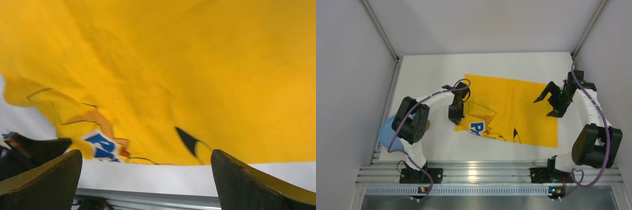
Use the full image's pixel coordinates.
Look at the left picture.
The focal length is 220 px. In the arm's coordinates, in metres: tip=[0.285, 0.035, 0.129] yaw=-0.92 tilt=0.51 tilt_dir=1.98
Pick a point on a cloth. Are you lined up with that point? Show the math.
Cloth: pixel (196, 65)
Going straight down, the gripper lands at: (200, 75)
Gap right in the image: about -0.007 m
Gap up in the image: about 0.010 m
Image right, in the arm's axes = (cos(yaw), sin(yaw)) = (cos(-0.92), sin(-0.92)) = (0.606, -0.796)
Image up, in the arm's axes = (-sin(yaw), cos(yaw)) = (0.796, 0.606)
Move = gap right * image right + gap up * image up = -0.007 * (0.606, -0.796) + 0.010 * (0.796, 0.606) = (0.004, 0.012) m
Goal = tip + move = (0.285, 0.035) + (0.004, 0.012) = (0.289, 0.047) m
Length of the move = sqrt(0.004^2 + 0.012^2) = 0.013 m
Lined up (within 0.02 m)? 0.013 < 0.02, so yes
